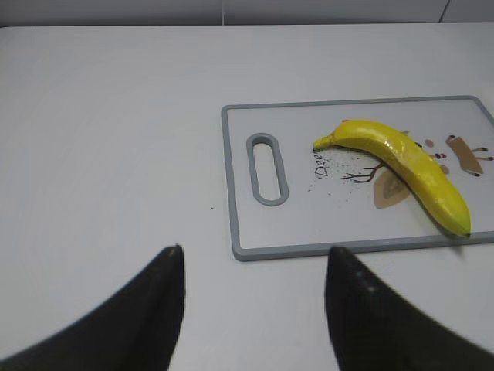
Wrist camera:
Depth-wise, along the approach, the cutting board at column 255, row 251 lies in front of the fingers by 22.7cm.
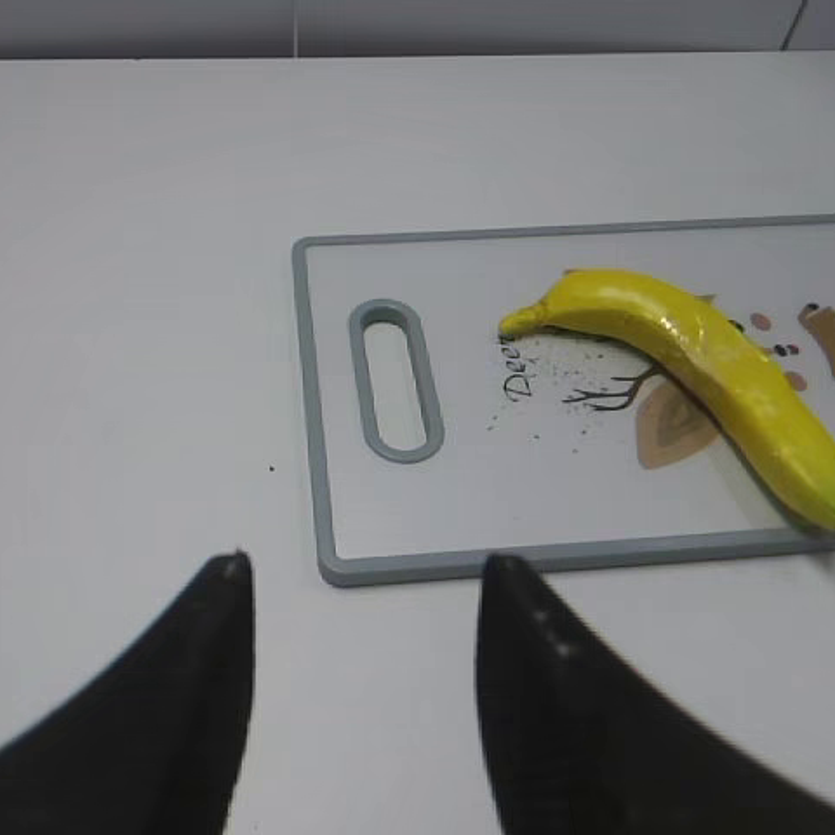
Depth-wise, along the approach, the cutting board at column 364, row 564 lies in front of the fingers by 22.9cm.
